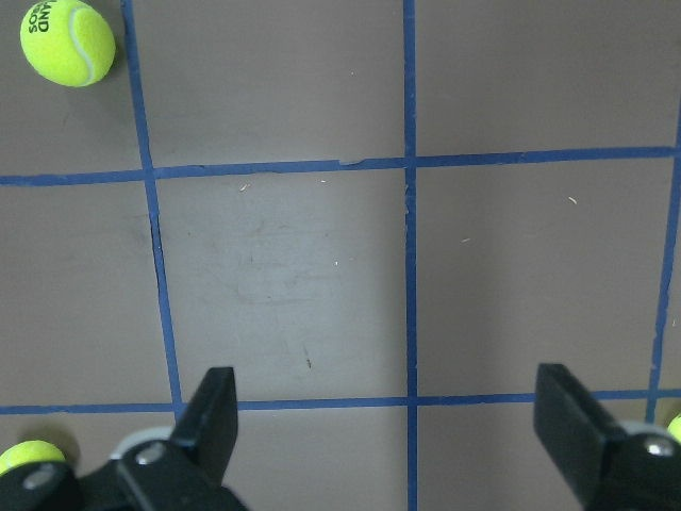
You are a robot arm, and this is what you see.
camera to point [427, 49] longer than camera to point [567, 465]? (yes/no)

yes

